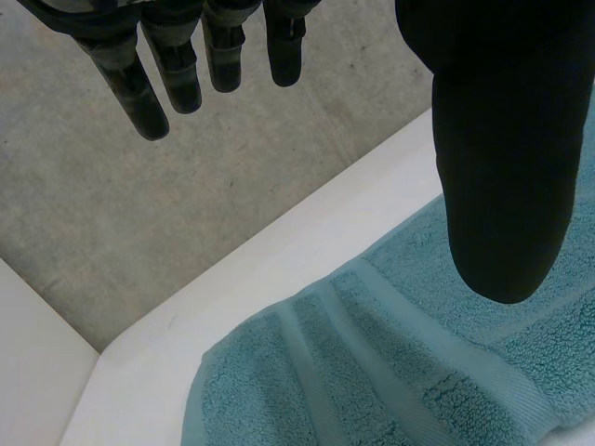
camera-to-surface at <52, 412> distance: 44.0 centimeters
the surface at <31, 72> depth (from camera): 53.3 centimeters
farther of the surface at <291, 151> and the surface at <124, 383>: The surface at <291, 151>
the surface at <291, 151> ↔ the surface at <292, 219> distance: 13.2 centimeters
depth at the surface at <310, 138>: 67.2 centimeters
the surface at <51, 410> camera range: 44.1 centimeters
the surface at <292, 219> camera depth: 62.2 centimeters
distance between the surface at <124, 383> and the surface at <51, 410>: 8.6 centimeters
